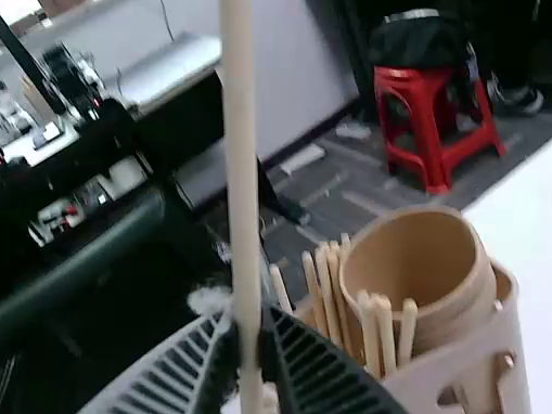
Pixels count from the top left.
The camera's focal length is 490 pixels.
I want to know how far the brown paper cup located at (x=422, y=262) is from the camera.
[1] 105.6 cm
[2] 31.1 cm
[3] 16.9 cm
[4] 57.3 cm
2
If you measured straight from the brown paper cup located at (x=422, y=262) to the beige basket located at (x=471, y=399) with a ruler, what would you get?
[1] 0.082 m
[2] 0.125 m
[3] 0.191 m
1
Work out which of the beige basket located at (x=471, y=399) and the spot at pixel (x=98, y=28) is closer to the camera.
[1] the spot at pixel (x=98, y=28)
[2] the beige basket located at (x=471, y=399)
2
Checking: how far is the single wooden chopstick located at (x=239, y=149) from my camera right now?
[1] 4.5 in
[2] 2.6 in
1
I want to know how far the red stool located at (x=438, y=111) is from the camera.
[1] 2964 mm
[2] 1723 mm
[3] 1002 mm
2
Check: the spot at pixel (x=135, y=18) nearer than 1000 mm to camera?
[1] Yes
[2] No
2
